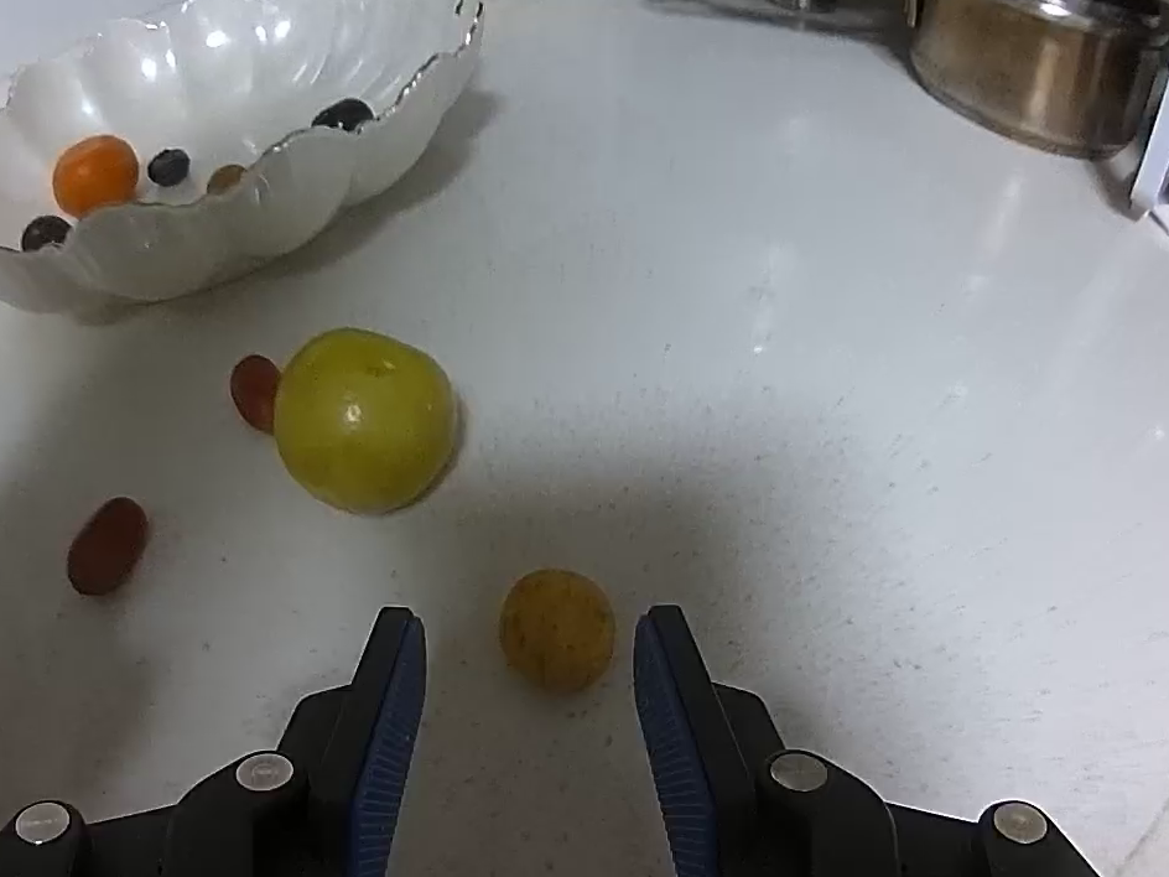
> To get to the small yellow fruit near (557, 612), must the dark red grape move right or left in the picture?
Right
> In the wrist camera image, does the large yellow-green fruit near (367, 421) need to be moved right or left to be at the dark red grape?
Left
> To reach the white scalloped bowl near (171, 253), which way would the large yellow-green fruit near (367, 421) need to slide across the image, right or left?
Left
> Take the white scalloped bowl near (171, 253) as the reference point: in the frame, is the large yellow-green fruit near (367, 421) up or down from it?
Down
